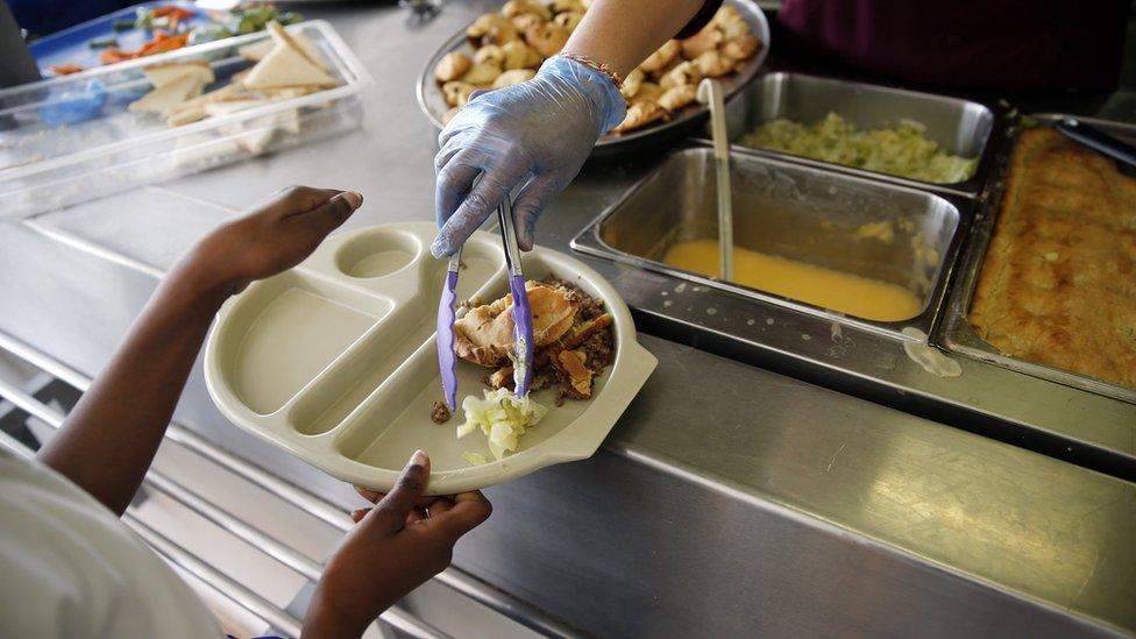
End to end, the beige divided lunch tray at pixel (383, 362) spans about 341 mm.
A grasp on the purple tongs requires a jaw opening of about 69 mm.
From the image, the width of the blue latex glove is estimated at 94 mm.
